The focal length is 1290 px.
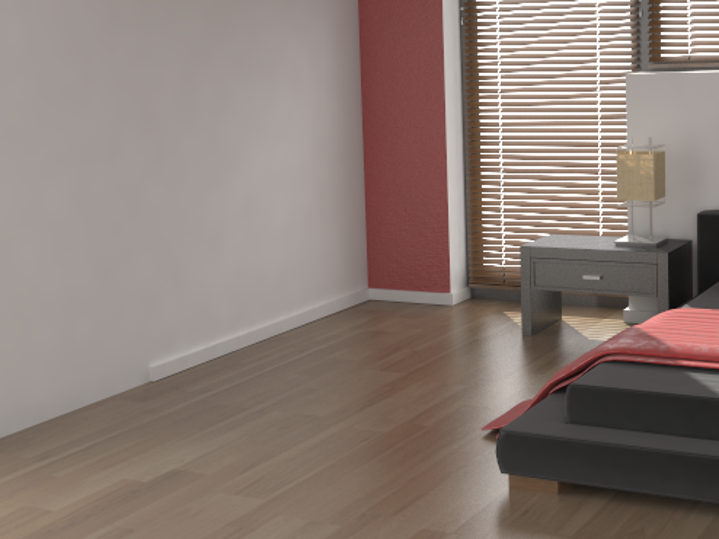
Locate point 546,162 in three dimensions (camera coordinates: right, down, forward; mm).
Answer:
(969, -555, 6665)

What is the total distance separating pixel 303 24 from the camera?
6.37 m

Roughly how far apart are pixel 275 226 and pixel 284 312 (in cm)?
43

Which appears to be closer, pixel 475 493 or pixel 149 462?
pixel 475 493

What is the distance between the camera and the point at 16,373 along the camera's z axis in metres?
4.79

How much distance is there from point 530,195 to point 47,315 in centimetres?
282

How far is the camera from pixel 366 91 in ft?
22.6

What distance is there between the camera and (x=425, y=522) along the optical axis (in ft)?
12.3

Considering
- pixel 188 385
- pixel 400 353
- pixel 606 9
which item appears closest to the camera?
pixel 188 385

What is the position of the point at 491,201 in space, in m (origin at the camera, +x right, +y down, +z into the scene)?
(0.70, -0.36, 6.85)

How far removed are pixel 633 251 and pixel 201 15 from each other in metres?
2.18

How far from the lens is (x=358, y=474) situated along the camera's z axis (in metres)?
4.20

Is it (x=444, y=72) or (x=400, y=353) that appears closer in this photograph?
(x=400, y=353)

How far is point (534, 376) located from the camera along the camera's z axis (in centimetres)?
533

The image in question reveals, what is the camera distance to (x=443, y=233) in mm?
6815

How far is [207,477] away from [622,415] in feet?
4.39

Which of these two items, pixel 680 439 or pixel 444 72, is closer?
pixel 680 439

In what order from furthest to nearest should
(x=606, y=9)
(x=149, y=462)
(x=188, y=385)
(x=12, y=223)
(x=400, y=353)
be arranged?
(x=606, y=9)
(x=400, y=353)
(x=188, y=385)
(x=12, y=223)
(x=149, y=462)

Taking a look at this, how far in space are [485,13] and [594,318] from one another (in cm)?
170

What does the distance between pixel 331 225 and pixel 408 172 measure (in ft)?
1.69

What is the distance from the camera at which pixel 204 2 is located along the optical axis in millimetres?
5649

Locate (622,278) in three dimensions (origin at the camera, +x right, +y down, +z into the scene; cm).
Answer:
(118, 4, 581)

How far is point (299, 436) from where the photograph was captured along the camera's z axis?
15.2ft
